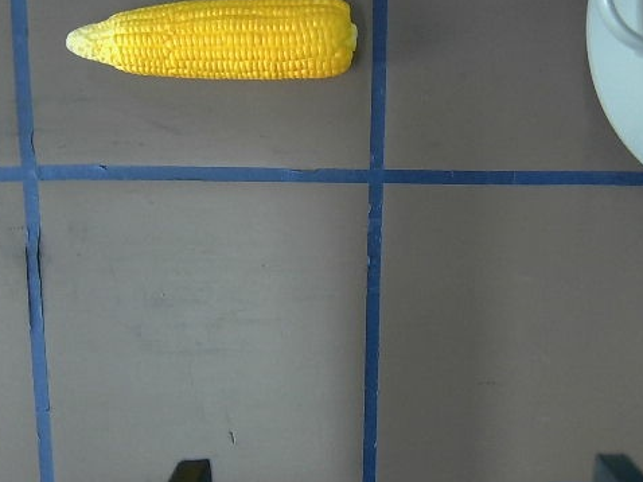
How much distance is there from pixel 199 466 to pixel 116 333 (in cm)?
33.9

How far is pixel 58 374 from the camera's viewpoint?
0.464m

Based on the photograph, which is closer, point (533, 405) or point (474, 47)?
point (474, 47)

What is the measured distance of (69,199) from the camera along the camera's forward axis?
1.461ft

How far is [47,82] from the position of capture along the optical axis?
434 millimetres

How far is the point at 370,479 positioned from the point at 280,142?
26.2 centimetres

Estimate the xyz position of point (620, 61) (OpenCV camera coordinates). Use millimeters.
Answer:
(172, -103, 349)

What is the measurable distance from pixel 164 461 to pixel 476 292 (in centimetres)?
26.5

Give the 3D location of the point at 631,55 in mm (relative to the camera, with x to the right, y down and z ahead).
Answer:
(172, -103, 337)

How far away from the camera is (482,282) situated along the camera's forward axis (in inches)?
17.61

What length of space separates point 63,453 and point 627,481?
444mm

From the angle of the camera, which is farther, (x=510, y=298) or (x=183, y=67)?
(x=510, y=298)

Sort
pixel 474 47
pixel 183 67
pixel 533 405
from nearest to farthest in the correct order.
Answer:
pixel 183 67 < pixel 474 47 < pixel 533 405

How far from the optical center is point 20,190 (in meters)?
0.445

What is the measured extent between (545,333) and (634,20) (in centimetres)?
22.9

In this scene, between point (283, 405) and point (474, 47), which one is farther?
point (283, 405)

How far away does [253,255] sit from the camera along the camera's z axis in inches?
17.65

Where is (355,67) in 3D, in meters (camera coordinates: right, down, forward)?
(0.024, -0.119, 0.428)

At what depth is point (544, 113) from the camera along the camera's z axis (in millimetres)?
429

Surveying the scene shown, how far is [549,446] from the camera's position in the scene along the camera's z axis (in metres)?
0.464

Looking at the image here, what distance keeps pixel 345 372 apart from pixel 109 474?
0.194 metres

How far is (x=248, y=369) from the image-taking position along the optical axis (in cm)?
46.1

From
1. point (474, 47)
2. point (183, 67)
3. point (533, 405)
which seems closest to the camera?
point (183, 67)
